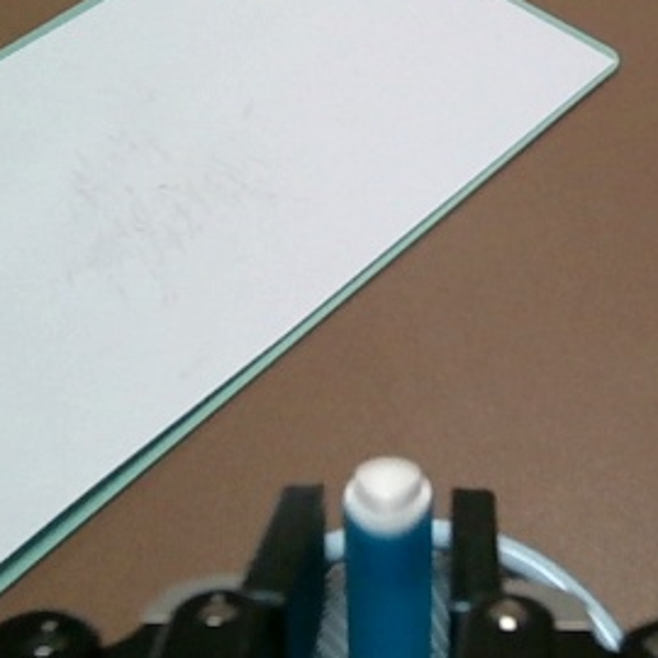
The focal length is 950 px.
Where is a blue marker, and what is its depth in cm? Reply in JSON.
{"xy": [386, 493], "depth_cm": 15.2}
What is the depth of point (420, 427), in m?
0.296
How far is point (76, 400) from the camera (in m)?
0.309
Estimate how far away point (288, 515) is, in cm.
14.5
